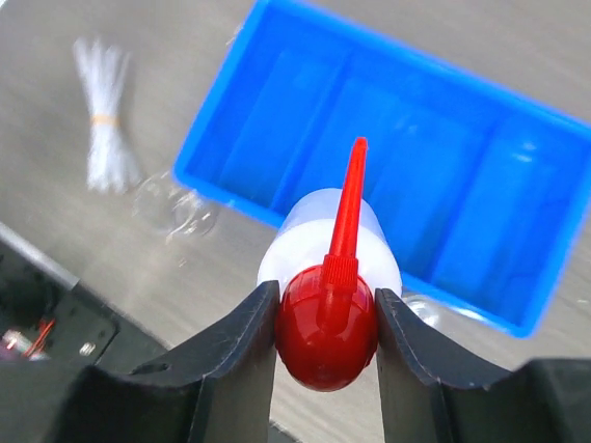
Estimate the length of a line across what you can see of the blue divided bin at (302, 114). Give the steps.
Actual span ≈ 34.9 cm
Edge pixels: (216, 78), (575, 241)
Apparent span = √((575 − 216)² + (241 − 78)²) = 394 px
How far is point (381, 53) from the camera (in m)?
0.374
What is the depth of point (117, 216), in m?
0.444
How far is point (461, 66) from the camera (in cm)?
44.8
